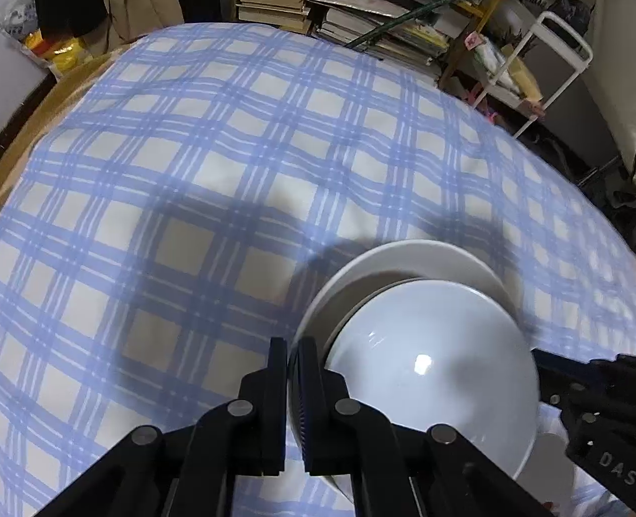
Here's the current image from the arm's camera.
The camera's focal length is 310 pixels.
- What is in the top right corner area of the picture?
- It is a white-framed rack or cart with some items on it.
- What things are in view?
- Gripper, white dishes, checked tablecloth, stacked papers or books, white rack
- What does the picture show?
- A black robot gripper reaches toward white dishes on a table covered with a checked cloth, with clutter in the background.
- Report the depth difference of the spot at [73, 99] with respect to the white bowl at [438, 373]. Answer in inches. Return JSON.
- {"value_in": 3.1}
